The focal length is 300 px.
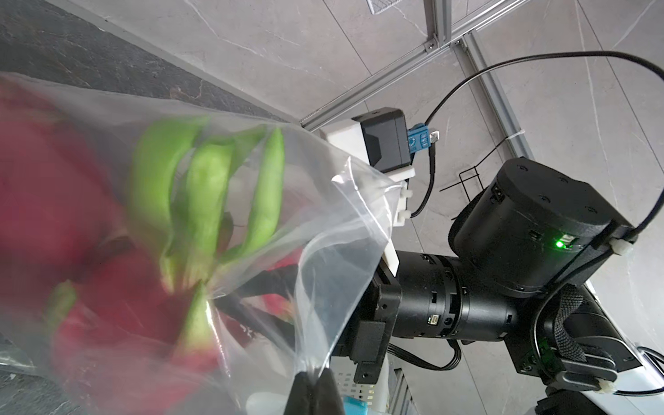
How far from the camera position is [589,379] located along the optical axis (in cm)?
21.0

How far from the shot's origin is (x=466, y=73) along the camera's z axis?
0.815 meters

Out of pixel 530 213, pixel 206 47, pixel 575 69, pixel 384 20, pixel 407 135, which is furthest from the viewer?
pixel 575 69

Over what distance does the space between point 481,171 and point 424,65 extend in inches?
12.04

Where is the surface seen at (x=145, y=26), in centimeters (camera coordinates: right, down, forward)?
(-27.2, -24.6, 43.0)

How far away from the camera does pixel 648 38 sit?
0.681 metres

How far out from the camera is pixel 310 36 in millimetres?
607

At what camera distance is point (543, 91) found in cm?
74.8

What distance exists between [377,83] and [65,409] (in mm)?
875

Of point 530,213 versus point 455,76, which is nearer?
point 530,213

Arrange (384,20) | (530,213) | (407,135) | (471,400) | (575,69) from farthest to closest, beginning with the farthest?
(471,400) → (575,69) → (384,20) → (407,135) → (530,213)

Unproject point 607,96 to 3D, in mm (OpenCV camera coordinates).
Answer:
(601, -224, 709)

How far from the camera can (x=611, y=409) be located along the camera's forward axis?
0.965 ft

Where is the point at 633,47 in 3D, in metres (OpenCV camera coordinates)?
(0.633, -0.313, 0.690)

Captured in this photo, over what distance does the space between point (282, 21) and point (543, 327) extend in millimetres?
557

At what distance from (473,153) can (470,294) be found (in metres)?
0.699

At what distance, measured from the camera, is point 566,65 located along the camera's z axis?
731mm

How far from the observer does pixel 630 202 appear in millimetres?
705

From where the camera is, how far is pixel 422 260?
206 millimetres

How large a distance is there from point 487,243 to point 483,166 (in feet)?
2.296

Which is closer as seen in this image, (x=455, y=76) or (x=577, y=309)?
(x=577, y=309)

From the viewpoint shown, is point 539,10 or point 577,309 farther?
point 539,10

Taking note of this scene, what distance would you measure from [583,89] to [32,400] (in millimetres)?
1003
